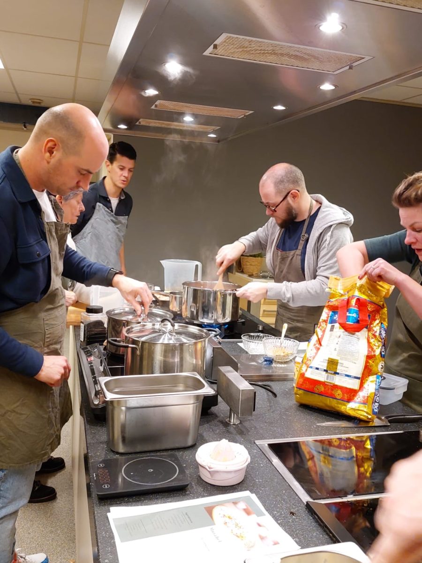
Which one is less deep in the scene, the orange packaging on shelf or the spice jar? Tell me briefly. the orange packaging on shelf
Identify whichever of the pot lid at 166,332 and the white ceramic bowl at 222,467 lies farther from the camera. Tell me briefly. The pot lid.
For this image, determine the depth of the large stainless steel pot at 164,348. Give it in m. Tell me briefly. 2.00 m, roughly.
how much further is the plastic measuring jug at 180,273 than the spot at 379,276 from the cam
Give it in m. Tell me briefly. Roughly 1.71 m.
